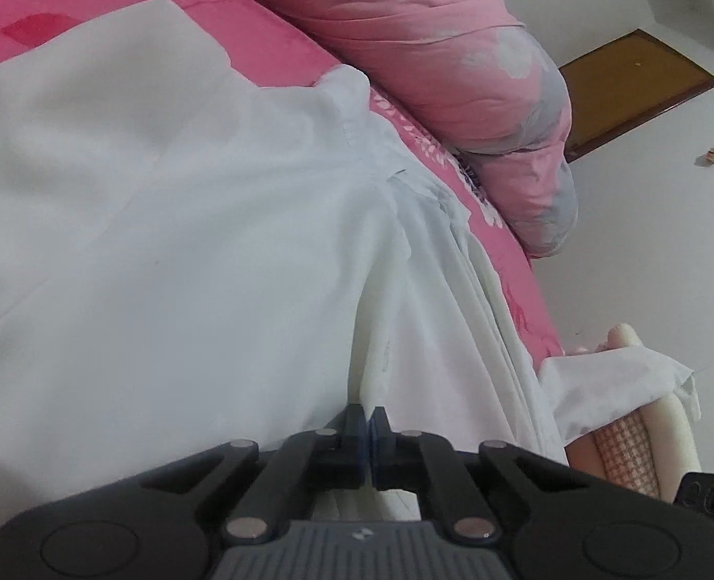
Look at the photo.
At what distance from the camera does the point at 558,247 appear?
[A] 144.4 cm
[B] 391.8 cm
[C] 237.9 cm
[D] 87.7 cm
D
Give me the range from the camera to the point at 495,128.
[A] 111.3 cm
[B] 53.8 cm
B
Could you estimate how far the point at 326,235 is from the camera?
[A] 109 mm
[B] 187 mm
B
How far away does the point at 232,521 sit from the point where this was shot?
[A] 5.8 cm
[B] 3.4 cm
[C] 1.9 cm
A
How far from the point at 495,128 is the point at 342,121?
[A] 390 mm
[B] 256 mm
A
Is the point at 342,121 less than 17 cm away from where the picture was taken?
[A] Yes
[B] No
B
